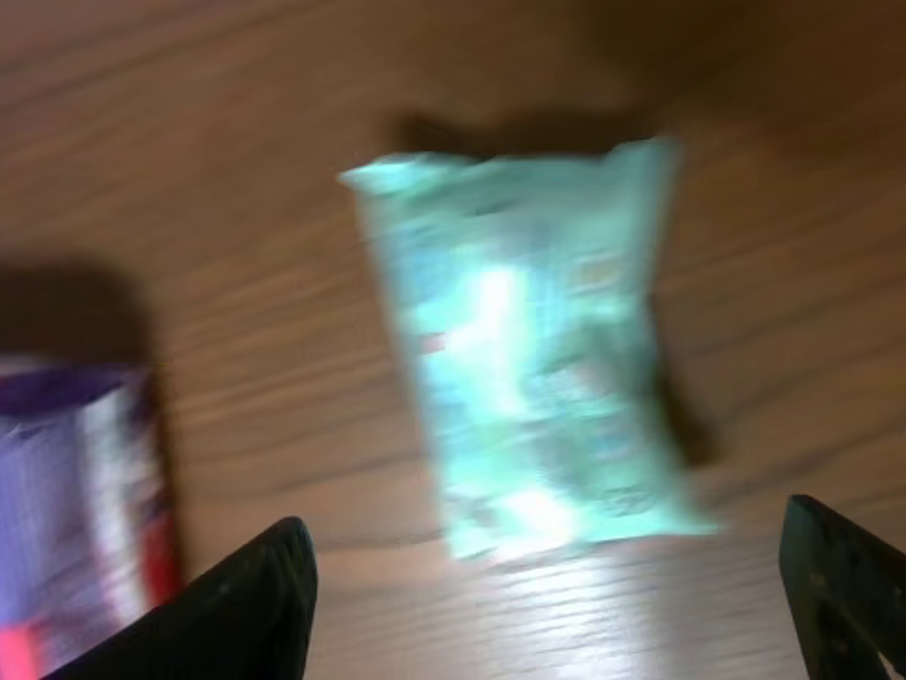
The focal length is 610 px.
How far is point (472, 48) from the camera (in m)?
0.177
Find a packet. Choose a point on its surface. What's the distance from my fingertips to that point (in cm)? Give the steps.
Where the fingertips would meet: at (529, 562), depth ~ 9.5 cm
Packet: at (512, 238), depth ~ 15.6 cm
Ahead = object depth - fingertip depth = 15.6 - 9.5 = 6.1 cm
Right of the fingertips ~ -0.4 cm
Down from the fingertips ~ -6.0 cm
Distance = sqrt(ahead**2 + right**2 + down**2) = sqrt(6.1**2 + (-0.4)**2 + (-6.0)**2) = 8.6 cm
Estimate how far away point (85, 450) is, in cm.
19.1
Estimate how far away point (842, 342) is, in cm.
17.9
